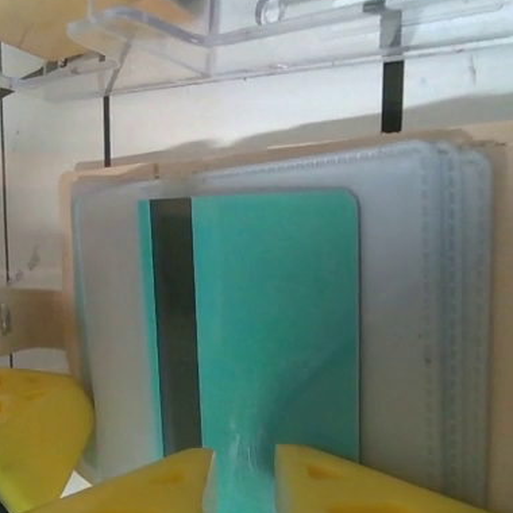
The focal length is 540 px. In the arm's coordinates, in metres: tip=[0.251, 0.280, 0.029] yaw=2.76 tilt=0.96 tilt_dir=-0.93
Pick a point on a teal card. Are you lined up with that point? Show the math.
Teal card: at (276, 312)
Where the gripper would land if it went straight down: (317, 449)
Gap right in the picture ~ 0.003 m
Gap up in the picture ~ 0.028 m
Picture right, in the arm's axes = (cos(yaw), sin(yaw)) = (cos(2.76), sin(2.76)) = (-0.928, 0.372)
Picture up, in the arm's axes = (-sin(yaw), cos(yaw)) = (-0.372, -0.928)
Move = gap right * picture right + gap up * picture up = 0.003 * (-0.928, 0.372) + 0.028 * (-0.372, -0.928) = (-0.013, -0.025) m
New position = tip + move = (0.251, 0.280) + (-0.013, -0.025) = (0.238, 0.255) m
Length of the move = sqrt((-0.013)**2 + (-0.025)**2) = 0.028 m
Lined up (within 0.02 m)? 0.028 >= 0.02, so no
